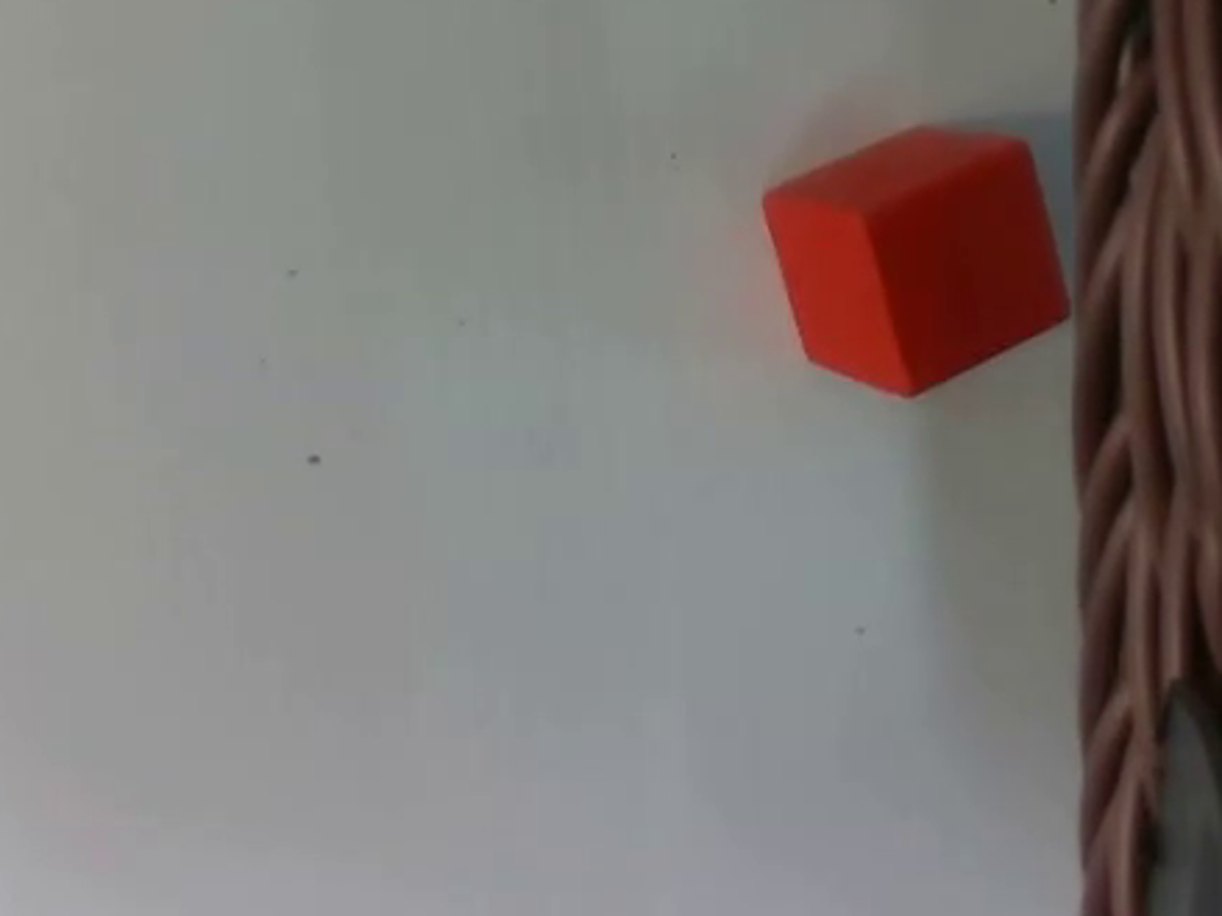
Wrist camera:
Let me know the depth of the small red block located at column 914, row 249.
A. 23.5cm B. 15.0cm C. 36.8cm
A. 23.5cm

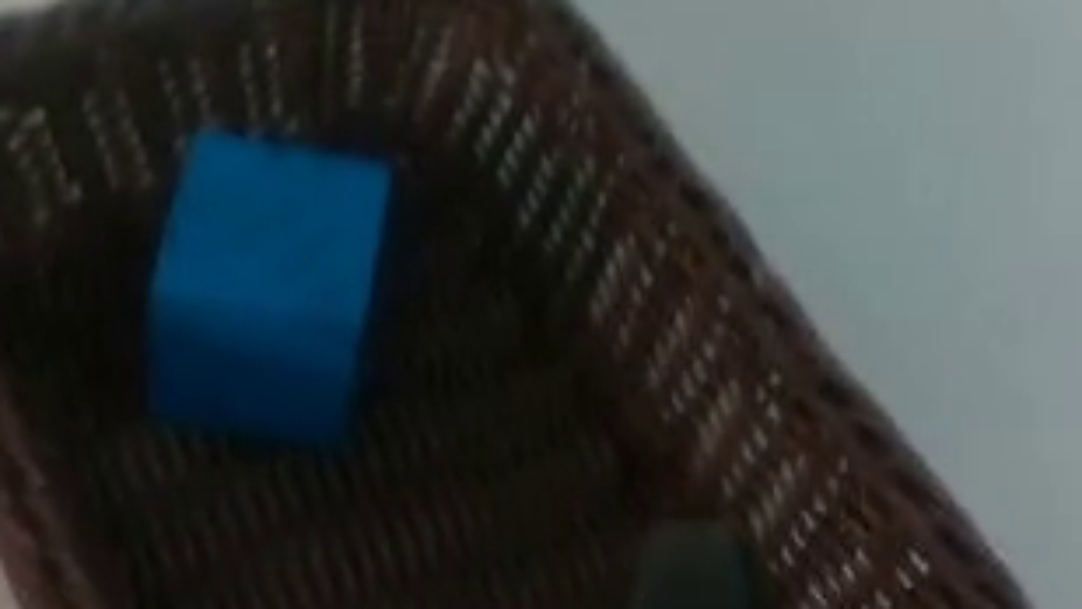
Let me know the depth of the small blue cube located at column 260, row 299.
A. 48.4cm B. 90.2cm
A. 48.4cm

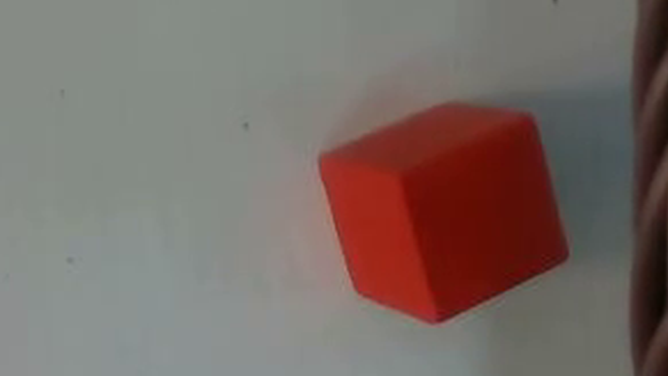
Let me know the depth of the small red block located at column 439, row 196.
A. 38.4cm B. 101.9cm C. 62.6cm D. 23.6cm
D. 23.6cm

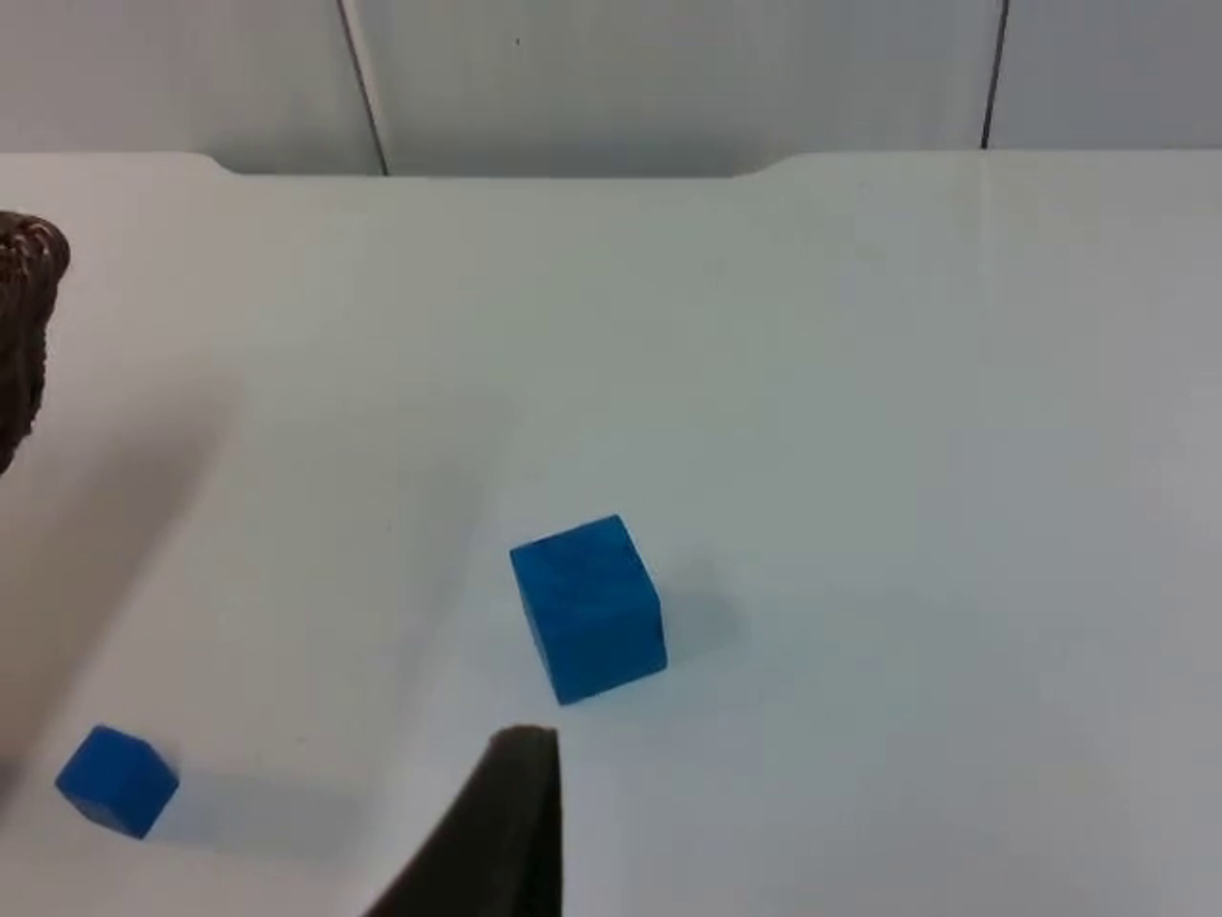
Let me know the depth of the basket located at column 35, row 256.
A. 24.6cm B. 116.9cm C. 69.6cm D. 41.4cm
D. 41.4cm

